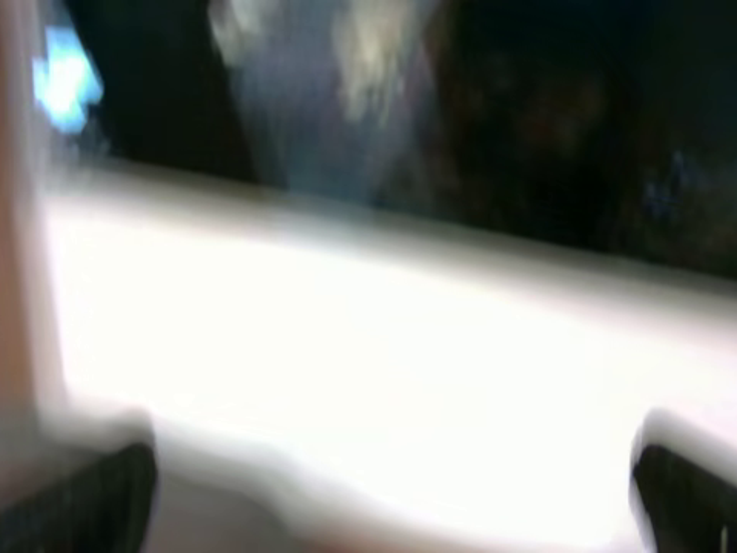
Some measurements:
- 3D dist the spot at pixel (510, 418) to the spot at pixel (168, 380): 432 mm.
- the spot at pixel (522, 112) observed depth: 445 mm.
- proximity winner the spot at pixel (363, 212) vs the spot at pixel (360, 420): The spot at pixel (363, 212).
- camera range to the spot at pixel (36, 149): 577 mm.
